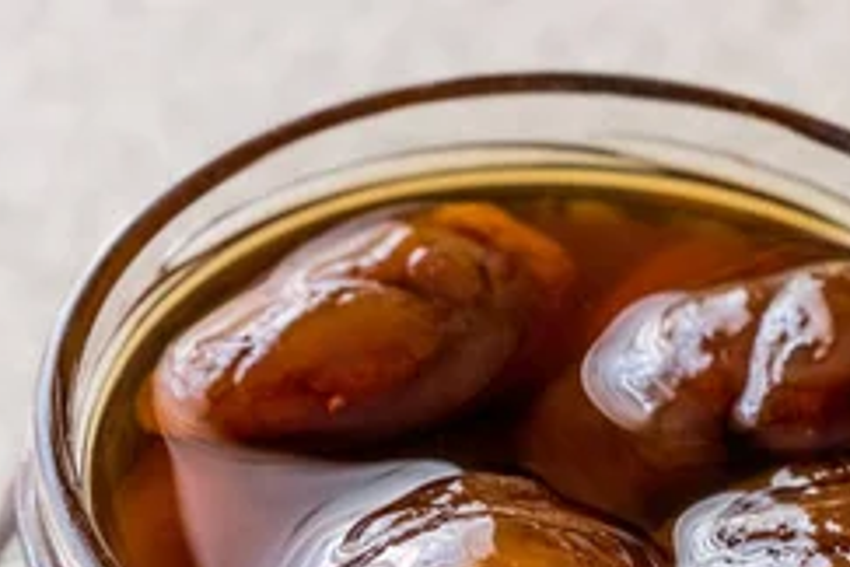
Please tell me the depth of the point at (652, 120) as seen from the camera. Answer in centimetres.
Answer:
30.5 centimetres.
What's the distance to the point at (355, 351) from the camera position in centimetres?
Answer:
28.4 centimetres.
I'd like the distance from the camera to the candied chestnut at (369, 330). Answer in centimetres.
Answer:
28.5 centimetres.
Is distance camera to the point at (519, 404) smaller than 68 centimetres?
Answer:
Yes.
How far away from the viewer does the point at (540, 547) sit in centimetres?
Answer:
26.9 centimetres.
